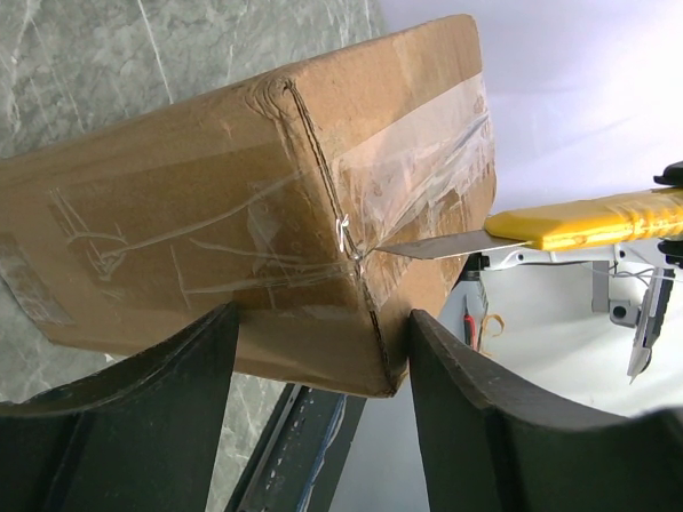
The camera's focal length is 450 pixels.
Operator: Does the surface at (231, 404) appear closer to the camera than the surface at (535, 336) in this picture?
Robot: Yes
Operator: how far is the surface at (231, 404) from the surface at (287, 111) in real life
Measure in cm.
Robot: 32.2 centimetres
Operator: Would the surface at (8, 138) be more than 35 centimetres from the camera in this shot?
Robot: No
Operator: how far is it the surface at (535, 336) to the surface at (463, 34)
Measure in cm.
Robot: 115.8 centimetres
